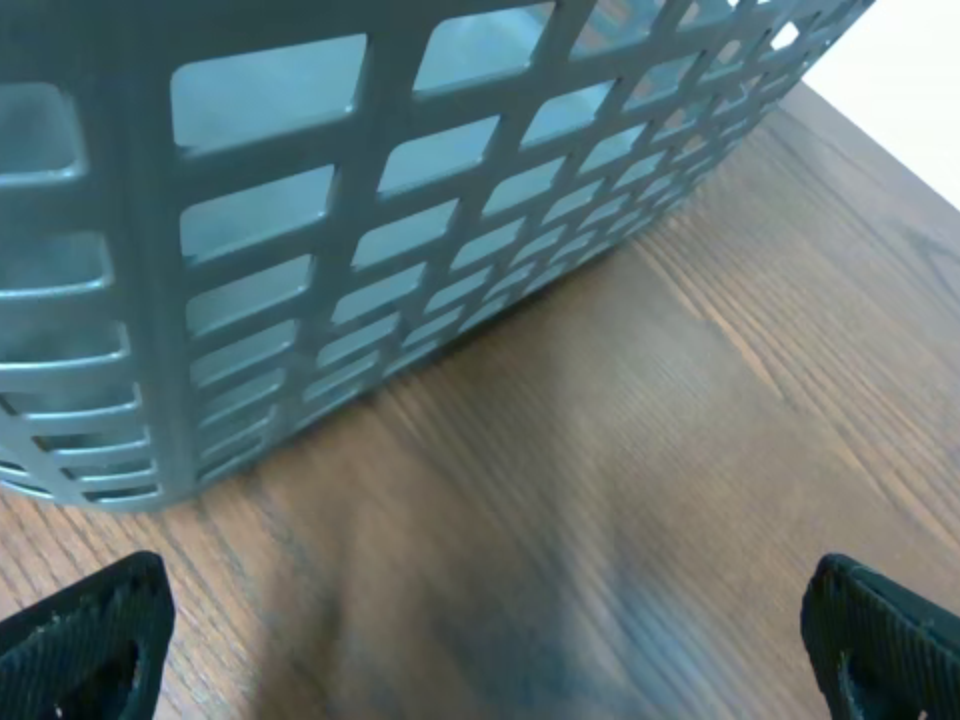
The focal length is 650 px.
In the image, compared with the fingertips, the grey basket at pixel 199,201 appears higher.
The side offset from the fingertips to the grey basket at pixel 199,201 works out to 37 mm to the left.
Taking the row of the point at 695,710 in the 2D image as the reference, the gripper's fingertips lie above it.
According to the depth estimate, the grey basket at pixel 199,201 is 84 mm from the camera.
